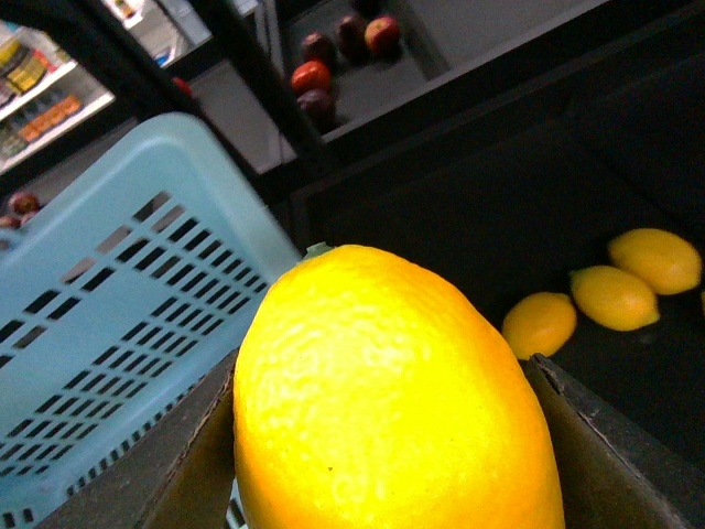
Prompt: Give a pixel on a lemon, and its distance along the optical axis in centimetres. (Use 'n/a' if it's out of view.)
Response: 375,353, 7 cm

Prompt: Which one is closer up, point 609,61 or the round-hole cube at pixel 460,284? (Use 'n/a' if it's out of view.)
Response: n/a

